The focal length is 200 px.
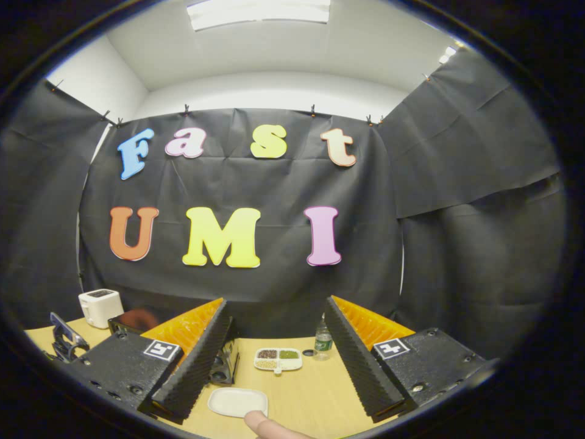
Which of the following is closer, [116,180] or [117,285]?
[117,285]

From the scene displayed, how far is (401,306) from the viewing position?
830 millimetres

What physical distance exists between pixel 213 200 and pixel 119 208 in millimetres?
603

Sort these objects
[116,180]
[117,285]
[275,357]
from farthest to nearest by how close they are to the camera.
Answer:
[116,180], [117,285], [275,357]

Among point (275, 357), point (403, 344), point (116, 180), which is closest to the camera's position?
point (403, 344)

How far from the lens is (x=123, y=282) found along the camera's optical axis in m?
0.684

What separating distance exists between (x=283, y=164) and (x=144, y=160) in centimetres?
85.7

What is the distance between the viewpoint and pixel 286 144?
1.067 m

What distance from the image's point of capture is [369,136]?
116.0cm

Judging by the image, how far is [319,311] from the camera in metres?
0.840

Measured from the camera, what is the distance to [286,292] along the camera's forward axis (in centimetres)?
84.5

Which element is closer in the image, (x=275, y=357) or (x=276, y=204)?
(x=275, y=357)

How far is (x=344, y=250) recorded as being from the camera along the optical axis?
37.29 inches

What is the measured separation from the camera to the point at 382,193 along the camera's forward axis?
1051 millimetres

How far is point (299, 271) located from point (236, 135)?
927 mm

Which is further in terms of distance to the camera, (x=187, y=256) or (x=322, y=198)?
(x=322, y=198)

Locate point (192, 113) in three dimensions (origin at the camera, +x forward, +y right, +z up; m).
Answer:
(1.035, -0.666, 0.844)

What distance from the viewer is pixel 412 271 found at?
2.718ft

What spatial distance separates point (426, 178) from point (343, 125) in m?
0.702

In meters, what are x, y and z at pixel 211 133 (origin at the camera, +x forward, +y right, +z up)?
(1.015, -0.481, 0.601)

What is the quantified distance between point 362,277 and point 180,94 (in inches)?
81.38

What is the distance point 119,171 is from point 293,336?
1.487 m

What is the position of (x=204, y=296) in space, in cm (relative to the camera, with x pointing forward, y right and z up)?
(76.6, -39.5, -39.9)
